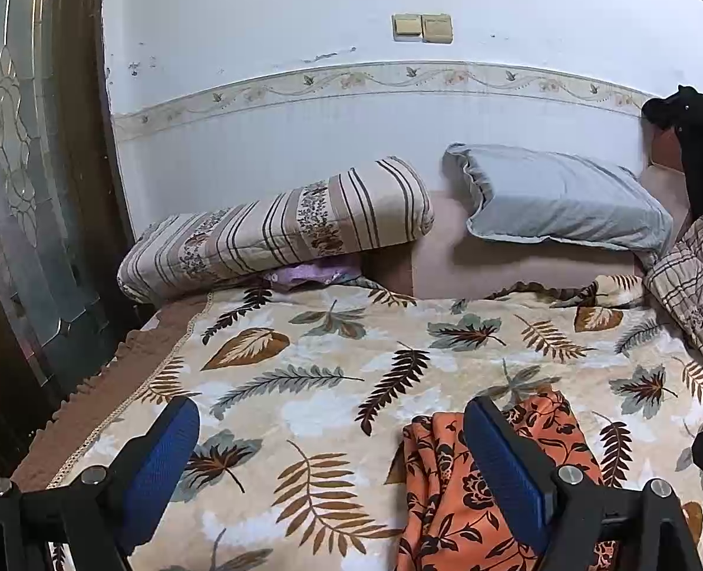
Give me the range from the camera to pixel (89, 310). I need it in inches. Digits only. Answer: 35.4
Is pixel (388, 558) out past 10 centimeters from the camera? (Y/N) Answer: Y
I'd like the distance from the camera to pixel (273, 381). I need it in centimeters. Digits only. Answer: 56.9
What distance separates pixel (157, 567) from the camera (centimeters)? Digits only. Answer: 25.7
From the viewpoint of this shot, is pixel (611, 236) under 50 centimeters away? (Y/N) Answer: N
